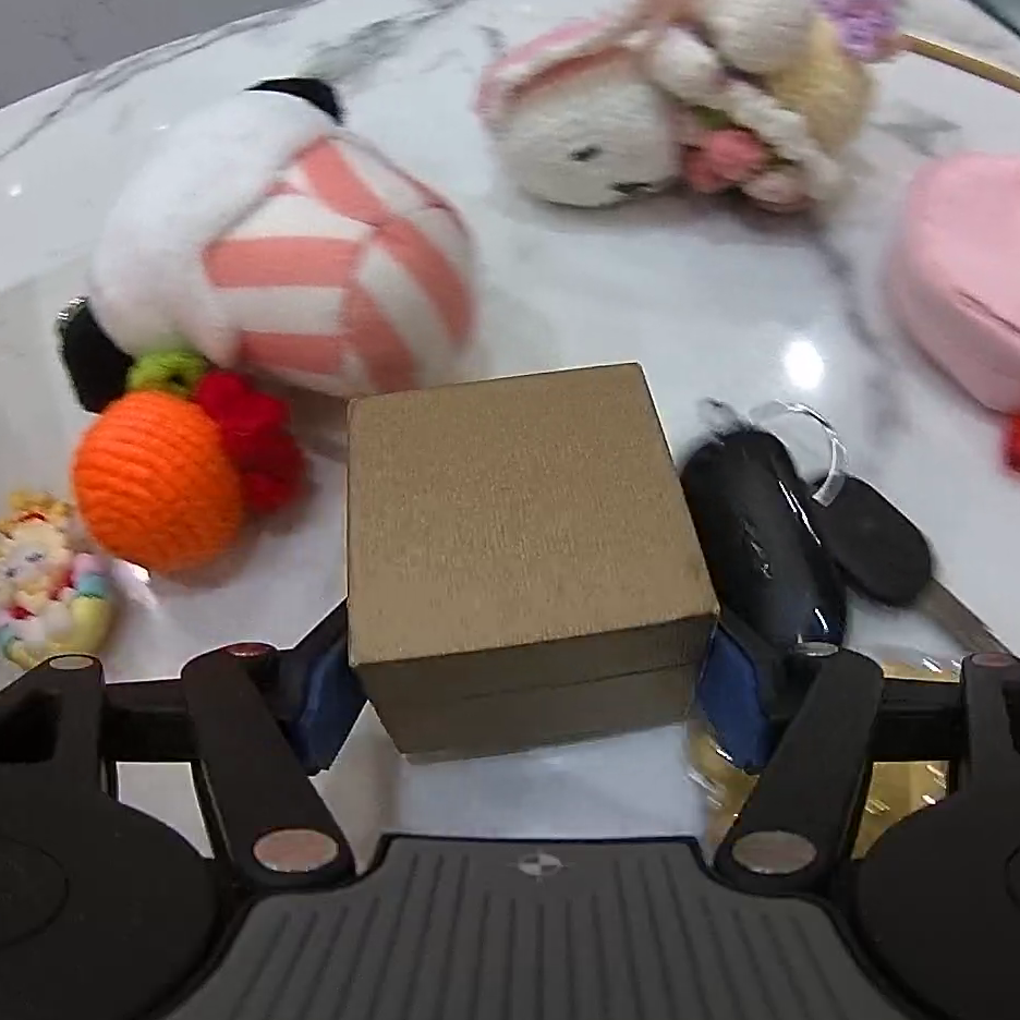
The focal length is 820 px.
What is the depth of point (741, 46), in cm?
19.5
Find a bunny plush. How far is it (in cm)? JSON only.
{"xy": [643, 108], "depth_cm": 21.3}
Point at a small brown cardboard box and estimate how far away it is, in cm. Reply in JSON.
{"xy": [523, 533], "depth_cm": 12.6}
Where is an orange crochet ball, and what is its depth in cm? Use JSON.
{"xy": [158, 495], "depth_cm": 15.9}
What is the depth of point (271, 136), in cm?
17.1
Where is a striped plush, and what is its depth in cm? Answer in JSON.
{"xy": [305, 250], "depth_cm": 15.8}
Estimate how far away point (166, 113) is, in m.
0.31
